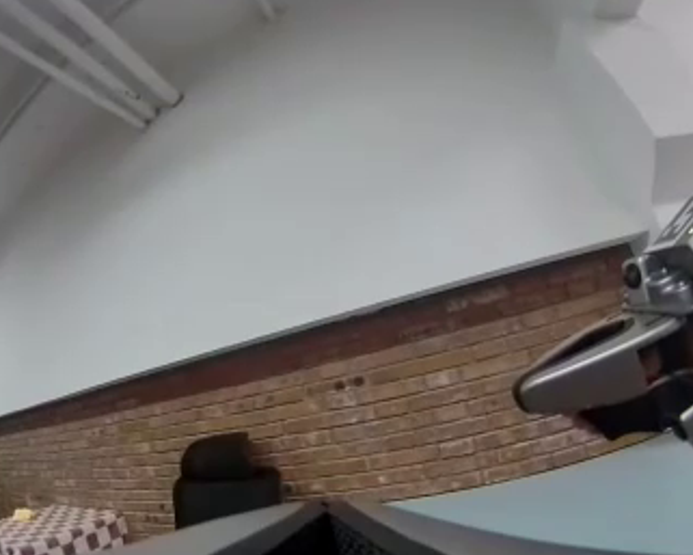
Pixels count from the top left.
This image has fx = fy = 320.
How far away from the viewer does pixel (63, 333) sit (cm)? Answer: 130.9 cm.
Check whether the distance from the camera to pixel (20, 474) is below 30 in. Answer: No.
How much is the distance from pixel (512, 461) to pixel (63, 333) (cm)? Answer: 206.6 cm.
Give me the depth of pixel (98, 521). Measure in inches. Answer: 38.2 in.
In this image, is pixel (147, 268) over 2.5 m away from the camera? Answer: No.
